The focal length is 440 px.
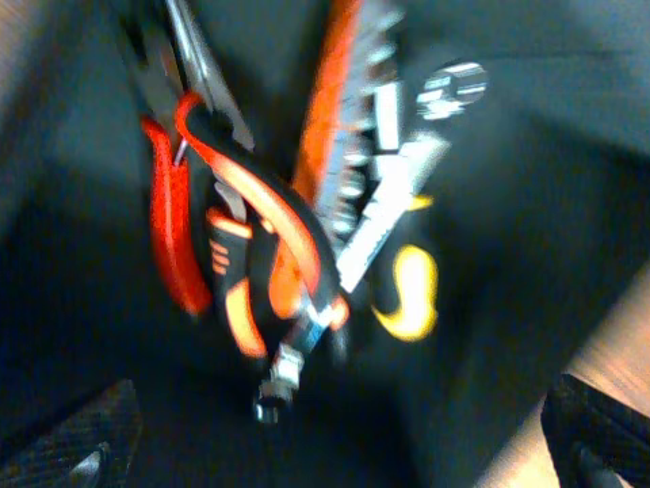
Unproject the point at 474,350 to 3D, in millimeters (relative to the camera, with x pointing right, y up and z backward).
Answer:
(70, -50, -203)

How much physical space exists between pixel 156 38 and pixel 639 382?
1.250 ft

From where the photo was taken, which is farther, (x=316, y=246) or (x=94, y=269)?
(x=94, y=269)

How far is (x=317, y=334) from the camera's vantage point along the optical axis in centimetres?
19.3

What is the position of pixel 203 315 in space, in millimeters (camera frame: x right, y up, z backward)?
(-52, -31, -194)

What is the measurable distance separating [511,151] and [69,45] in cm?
18.1

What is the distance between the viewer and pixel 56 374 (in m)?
0.16

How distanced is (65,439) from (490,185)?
0.19 metres

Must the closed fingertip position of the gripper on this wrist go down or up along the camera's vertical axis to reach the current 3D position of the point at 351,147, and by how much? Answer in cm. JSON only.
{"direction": "up", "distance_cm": 6.8}

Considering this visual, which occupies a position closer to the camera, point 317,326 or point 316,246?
point 316,246

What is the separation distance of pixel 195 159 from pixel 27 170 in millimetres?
55

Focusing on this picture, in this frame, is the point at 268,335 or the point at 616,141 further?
the point at 268,335

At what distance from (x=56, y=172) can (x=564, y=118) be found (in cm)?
19.2

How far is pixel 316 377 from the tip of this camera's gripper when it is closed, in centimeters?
13.1

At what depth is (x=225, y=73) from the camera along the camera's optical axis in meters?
0.16

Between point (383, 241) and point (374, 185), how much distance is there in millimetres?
23

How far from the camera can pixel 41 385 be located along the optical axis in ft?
0.50

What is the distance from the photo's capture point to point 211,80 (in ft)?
0.48

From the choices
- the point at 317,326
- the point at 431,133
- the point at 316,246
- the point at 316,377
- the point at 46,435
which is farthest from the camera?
the point at 316,377

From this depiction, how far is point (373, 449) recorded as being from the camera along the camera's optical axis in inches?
8.49

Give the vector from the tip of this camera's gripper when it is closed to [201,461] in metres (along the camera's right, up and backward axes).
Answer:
(-0.048, -0.045, -0.065)

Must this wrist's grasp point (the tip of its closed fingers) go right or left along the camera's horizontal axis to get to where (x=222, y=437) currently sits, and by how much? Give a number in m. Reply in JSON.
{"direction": "left", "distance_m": 0.044}

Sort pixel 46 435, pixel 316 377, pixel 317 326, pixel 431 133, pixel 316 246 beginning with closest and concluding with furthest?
pixel 46 435 < pixel 316 246 < pixel 431 133 < pixel 317 326 < pixel 316 377

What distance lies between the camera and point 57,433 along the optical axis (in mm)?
72

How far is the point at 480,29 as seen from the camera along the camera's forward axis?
14.2cm

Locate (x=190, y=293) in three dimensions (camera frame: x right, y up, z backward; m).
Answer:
(-0.053, -0.020, -0.176)

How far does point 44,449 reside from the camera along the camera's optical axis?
2.70 inches
